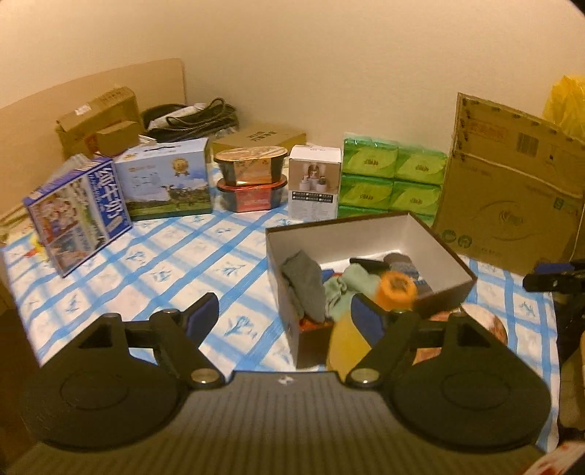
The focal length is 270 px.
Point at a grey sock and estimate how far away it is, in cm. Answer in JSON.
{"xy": [305, 281], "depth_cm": 50.0}
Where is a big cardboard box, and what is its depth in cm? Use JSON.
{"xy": [512, 197], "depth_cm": 48.0}
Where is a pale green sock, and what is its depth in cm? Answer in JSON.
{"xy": [351, 281], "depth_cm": 50.0}
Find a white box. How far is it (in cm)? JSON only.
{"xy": [314, 182], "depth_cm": 70.3}
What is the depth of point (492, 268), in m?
0.577
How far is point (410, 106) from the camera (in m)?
0.985
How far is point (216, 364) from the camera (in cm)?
40.8
